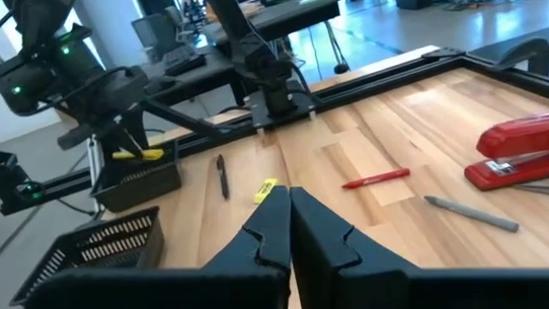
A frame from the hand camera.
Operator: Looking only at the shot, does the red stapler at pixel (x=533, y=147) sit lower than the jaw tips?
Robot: no
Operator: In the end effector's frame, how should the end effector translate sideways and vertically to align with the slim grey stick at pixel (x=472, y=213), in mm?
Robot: right by 205 mm, down by 128 mm
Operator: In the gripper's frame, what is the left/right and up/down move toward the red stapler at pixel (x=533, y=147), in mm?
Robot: right by 271 mm, down by 67 mm
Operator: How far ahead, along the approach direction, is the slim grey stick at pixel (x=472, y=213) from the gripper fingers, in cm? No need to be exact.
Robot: about 19 cm
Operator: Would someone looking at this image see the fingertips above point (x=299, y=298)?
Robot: yes
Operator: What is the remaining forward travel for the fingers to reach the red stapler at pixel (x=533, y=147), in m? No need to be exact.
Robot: about 0.22 m
